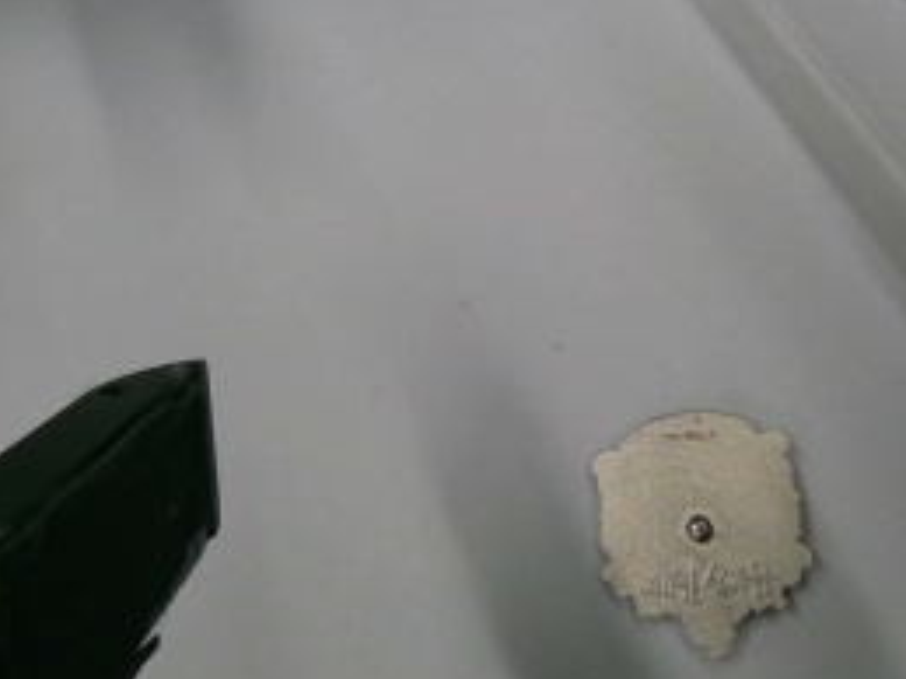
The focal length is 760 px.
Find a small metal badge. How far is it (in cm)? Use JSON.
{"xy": [697, 495], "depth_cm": 13.4}
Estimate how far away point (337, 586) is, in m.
0.145
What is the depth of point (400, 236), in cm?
16.8
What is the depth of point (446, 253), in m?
0.164
